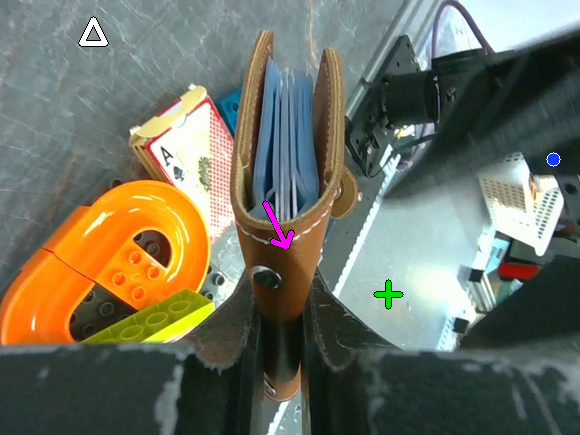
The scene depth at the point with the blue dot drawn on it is seventeen centimetres.
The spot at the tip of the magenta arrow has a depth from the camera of seven centimetres.
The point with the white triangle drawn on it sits twenty-four centimetres from the camera.
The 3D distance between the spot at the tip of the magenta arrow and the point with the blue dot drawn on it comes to fifteen centimetres.
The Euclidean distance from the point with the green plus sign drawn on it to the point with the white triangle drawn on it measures forty-six centimetres.
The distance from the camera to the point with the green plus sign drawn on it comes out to fifty-five centimetres.
